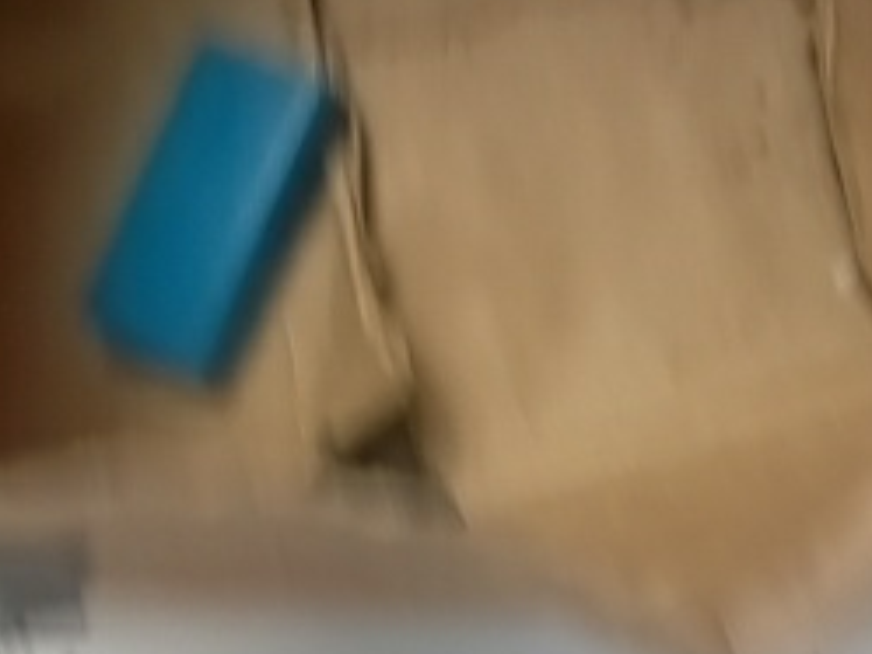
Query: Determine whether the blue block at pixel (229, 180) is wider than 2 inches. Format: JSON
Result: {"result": false}
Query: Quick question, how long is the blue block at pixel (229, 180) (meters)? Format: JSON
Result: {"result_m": 0.065}
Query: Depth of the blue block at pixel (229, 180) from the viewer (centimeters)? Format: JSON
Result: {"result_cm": 22.9}
